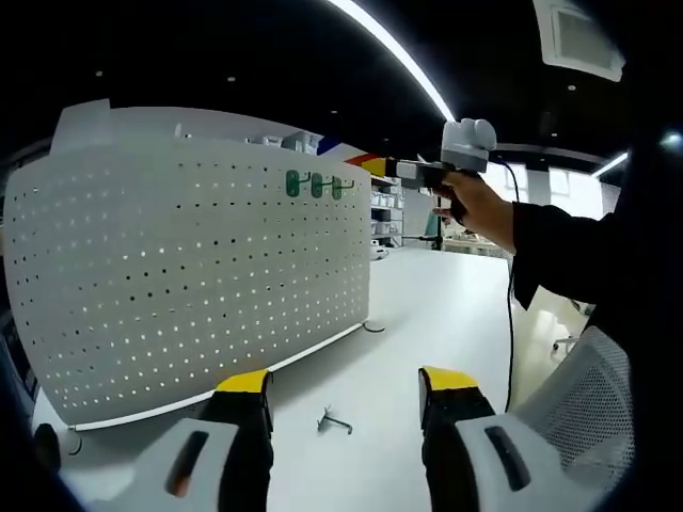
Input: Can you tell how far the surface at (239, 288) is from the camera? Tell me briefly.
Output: 29.8 cm.
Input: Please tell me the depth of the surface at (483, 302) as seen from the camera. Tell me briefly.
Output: 65.7 cm from the camera.
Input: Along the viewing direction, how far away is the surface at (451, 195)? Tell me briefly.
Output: About 29.3 cm.
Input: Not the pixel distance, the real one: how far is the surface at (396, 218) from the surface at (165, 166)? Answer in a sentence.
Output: That's roughly 494.7 cm.
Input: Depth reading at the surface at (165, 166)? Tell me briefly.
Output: Around 19.0 cm.
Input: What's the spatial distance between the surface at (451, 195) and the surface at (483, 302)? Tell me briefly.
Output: Roughly 53.5 cm.
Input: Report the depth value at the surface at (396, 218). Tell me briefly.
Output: Maybe 484.8 cm.
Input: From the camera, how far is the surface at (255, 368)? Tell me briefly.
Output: About 32.8 cm from the camera.
